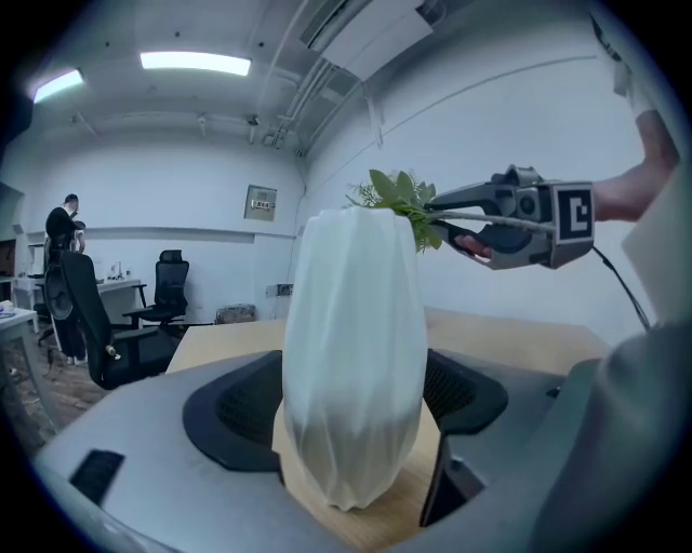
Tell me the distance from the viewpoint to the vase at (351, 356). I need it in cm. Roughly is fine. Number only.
6
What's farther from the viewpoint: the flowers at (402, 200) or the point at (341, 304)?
flowers at (402, 200)
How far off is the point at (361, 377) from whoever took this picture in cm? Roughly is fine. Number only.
6
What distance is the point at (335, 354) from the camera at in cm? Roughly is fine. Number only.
6
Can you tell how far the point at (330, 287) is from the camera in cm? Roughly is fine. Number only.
7
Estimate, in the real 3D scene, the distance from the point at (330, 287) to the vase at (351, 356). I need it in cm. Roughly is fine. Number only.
3
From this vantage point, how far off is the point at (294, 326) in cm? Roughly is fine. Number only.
7
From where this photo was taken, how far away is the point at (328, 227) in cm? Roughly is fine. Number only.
8
